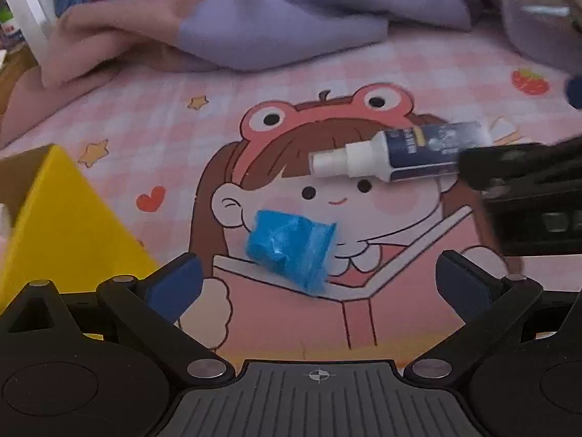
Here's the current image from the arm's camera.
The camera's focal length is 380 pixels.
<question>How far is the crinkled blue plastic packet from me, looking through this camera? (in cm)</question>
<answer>~20.6 cm</answer>
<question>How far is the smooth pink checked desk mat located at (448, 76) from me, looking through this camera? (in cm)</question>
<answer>~32.1 cm</answer>
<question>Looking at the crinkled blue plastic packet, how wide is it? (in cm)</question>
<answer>~4.6 cm</answer>
